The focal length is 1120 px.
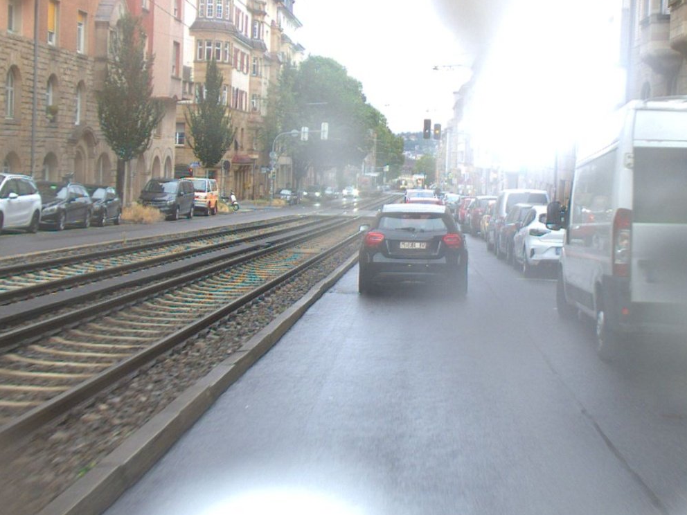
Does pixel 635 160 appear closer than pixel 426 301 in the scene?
Yes

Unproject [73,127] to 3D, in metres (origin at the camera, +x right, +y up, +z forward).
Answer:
(-12.41, 5.73, 52.14)

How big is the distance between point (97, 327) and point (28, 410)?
4.86 meters

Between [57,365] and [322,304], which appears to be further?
[322,304]

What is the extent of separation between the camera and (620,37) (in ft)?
128

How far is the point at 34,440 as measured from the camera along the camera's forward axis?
7153 mm

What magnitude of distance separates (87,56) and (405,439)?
163 ft

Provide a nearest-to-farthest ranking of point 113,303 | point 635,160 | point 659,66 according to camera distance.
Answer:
point 635,160 → point 113,303 → point 659,66

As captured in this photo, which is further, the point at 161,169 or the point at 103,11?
the point at 161,169

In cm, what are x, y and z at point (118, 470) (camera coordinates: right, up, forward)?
(-117, -106, 600)

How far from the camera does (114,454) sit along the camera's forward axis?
20.3ft

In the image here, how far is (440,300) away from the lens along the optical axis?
59.8 ft

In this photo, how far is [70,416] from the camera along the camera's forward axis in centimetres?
783

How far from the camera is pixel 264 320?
14.0m

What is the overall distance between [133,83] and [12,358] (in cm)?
3929

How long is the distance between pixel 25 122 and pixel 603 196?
38.3m

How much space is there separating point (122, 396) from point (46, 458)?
2.26m

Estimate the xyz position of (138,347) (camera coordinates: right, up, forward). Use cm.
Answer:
(-214, -90, 1196)

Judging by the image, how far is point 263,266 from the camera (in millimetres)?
26738

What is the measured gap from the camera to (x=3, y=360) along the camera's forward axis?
10.5 metres

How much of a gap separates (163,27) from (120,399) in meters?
60.4

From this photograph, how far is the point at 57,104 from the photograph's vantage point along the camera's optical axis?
50.4 meters

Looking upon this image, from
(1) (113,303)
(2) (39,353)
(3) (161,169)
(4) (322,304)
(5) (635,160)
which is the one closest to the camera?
(5) (635,160)
